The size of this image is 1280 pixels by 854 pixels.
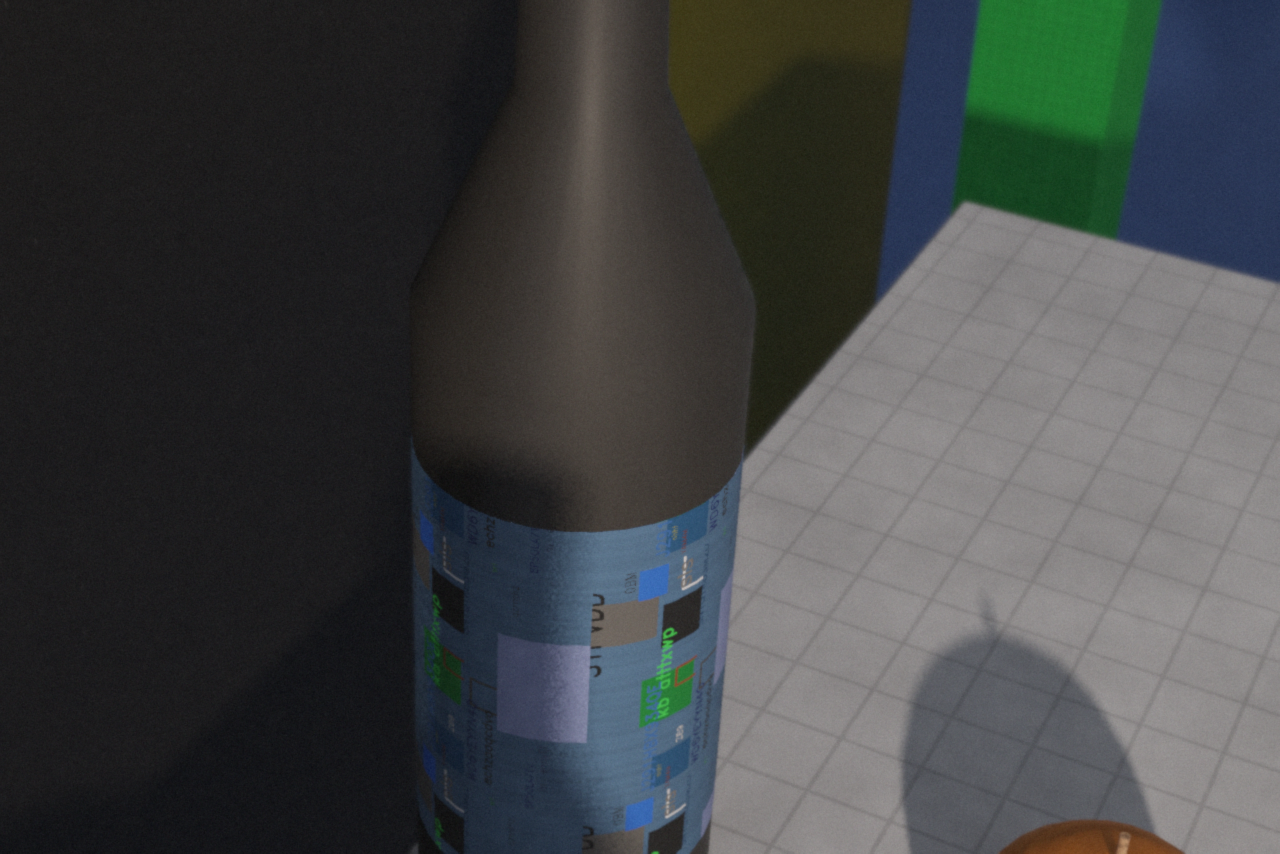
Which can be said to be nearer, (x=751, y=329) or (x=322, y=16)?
(x=751, y=329)

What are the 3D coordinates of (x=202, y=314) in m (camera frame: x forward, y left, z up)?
(0.790, 0.160, 0.041)

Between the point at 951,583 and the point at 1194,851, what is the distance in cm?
13.0

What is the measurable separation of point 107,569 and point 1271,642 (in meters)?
0.405

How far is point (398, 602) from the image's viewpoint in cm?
100.7

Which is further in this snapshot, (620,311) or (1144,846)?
(1144,846)

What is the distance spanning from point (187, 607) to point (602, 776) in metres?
0.376

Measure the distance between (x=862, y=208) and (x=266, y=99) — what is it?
4.785 ft

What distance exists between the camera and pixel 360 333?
0.901 meters

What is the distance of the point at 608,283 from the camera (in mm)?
439

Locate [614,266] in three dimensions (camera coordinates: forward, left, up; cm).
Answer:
(43.9, 0.5, 3.3)

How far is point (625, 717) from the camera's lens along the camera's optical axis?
494mm

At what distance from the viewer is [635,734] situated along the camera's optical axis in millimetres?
499

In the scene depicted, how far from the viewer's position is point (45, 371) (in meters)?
0.715

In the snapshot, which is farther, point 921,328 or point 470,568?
point 921,328

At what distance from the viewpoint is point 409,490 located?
38.75 inches

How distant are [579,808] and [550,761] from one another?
0.016 m

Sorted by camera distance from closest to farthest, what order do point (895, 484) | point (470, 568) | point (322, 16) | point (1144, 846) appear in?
point (470, 568) < point (1144, 846) < point (895, 484) < point (322, 16)

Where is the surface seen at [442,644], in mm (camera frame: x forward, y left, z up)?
(497, 45, -50)

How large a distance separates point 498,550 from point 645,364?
5.7 centimetres

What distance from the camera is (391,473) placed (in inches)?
37.91

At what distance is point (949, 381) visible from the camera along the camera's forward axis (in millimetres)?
804

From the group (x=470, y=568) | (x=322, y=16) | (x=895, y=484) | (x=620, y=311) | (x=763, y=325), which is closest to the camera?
(x=620, y=311)
